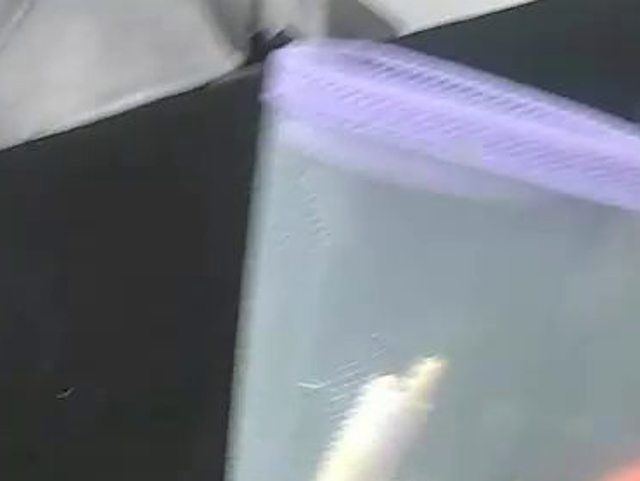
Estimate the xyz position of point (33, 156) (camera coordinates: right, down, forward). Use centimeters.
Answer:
(-17.5, -5.1, 49.6)

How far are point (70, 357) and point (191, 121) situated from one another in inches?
7.41

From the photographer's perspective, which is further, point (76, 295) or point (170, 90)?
point (170, 90)

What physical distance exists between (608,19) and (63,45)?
0.405 m

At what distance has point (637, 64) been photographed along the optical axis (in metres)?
0.536

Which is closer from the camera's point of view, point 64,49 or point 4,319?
point 4,319

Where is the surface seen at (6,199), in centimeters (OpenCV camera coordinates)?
(-18.2, -2.3, 46.9)

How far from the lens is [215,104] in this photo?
52.4cm

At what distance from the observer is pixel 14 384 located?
37.2 cm

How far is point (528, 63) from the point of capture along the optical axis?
54.0 cm

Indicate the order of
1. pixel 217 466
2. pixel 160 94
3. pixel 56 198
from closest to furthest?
pixel 217 466, pixel 56 198, pixel 160 94

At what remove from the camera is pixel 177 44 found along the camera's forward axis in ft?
2.185

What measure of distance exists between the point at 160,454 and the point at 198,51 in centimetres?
42.7

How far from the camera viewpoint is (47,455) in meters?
0.344

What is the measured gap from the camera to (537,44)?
55.5 cm

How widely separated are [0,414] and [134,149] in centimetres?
19.3

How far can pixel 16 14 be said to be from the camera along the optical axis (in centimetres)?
61.0
